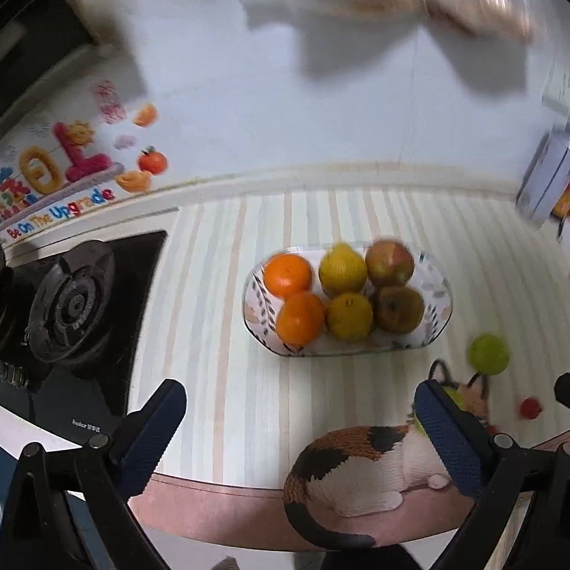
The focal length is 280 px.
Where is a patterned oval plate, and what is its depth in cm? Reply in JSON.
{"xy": [262, 307], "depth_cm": 37.8}
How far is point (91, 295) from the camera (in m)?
0.400
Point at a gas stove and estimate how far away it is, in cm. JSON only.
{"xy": [62, 338], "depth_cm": 36.6}
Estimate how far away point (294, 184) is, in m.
0.487
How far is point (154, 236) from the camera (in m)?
0.482
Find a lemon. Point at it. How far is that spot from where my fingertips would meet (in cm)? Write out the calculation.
Where the fingertips would meet: at (298, 372), depth ≈ 13.1 cm
Lemon: at (343, 270), depth ≈ 33.8 cm
Ahead = object depth - fingertip depth = 33.8 - 13.1 = 20.7 cm
Right of the fingertips ≈ 5.5 cm
Down from the fingertips ≈ -7.0 cm
Straight-line distance = √(ahead² + right² + down²) = √(20.7² + 5.5² + (-7.0)²) = 22.5 cm
